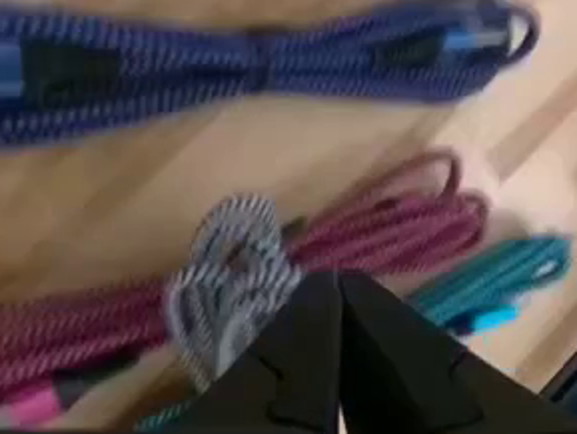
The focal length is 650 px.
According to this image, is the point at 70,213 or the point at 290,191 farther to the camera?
the point at 290,191

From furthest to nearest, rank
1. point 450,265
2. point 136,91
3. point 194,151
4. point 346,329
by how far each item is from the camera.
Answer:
point 450,265, point 194,151, point 136,91, point 346,329

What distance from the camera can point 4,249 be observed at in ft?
0.488

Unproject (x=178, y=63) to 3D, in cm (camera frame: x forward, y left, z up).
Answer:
(13.8, 2.4, 3.3)

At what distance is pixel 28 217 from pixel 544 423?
123mm

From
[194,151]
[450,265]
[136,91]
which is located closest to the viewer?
[136,91]

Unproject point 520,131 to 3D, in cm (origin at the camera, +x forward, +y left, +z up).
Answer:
(21.4, -7.7, 2.9)

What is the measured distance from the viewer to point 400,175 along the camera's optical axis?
7.62 inches

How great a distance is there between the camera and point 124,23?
0.144 meters

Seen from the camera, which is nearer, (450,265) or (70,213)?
(70,213)

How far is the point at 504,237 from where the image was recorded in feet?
0.750

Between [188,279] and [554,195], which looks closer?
[188,279]

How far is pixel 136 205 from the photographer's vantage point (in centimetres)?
16.0

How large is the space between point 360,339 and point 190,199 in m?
0.092

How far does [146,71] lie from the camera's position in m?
0.136

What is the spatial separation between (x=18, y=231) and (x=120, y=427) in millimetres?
65

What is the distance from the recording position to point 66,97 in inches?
5.19

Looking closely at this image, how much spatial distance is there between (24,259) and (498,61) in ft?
0.448

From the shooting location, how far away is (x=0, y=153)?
141mm

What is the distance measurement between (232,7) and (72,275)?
0.249 feet

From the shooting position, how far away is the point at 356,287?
0.099m

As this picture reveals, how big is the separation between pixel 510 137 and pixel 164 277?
4.79 inches

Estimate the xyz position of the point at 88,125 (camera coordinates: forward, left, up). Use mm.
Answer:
(137, 43, 20)
